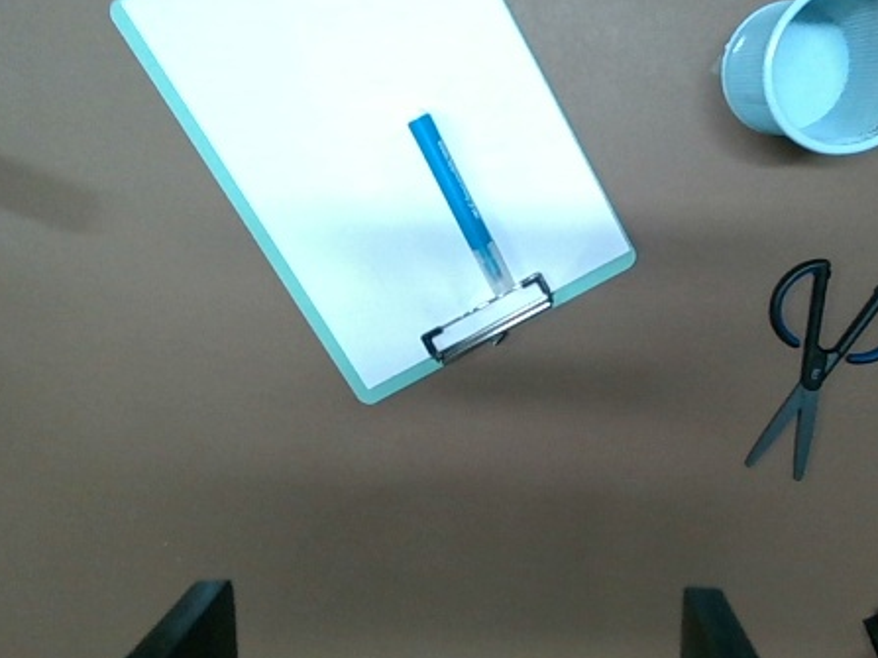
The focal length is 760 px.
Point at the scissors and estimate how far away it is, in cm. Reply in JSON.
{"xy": [818, 360], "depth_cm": 53.4}
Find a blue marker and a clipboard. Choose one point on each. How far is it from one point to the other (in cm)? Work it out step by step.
Blue marker: at (425, 130), depth ≈ 48.2 cm
Clipboard: at (342, 12), depth ≈ 47.6 cm
Offset across the image ≈ 8.9 cm
Depth offset = 48.2 − 47.6 = 0.6 cm
Total distance = √(offset across the image² + depth offset²) = √(8.9² + 0.6²) = 8.9 cm
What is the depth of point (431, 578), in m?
0.590
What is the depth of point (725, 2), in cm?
47.3
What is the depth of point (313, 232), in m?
0.515
